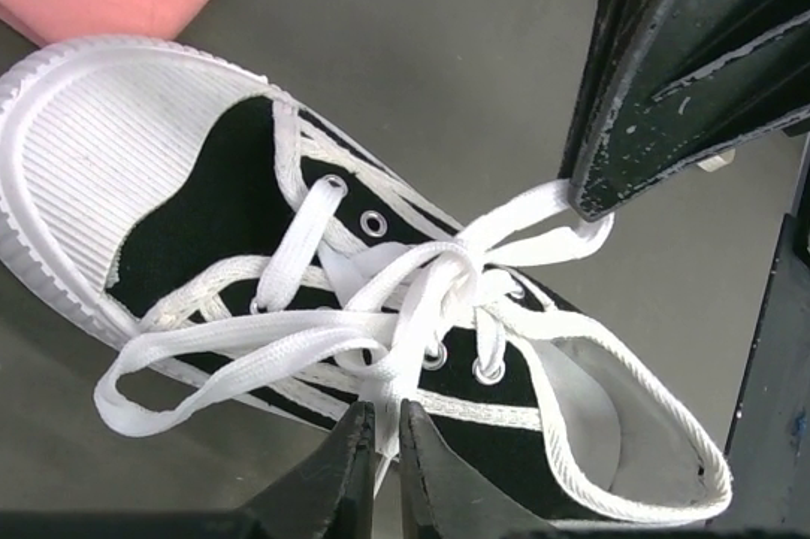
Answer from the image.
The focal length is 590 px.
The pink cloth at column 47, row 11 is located 15 cm from the end effector's fingertips.
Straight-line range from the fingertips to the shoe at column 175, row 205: 8 cm.
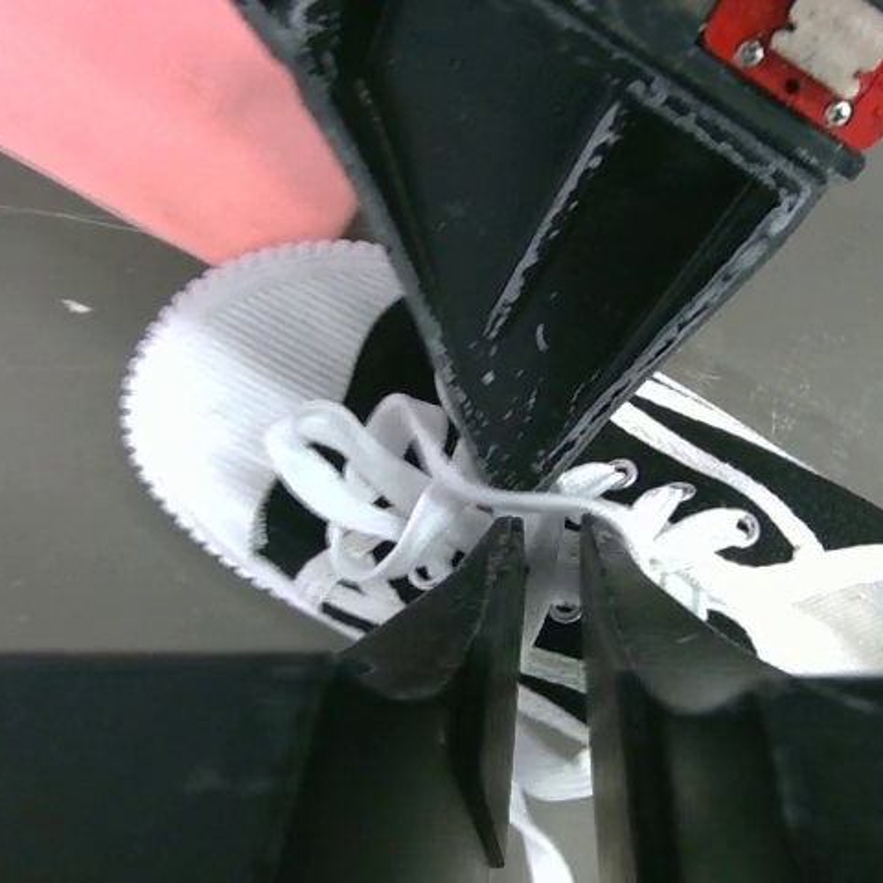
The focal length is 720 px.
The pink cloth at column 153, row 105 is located 15 cm from the end effector's fingertips.
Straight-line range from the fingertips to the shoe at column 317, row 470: 5 cm.
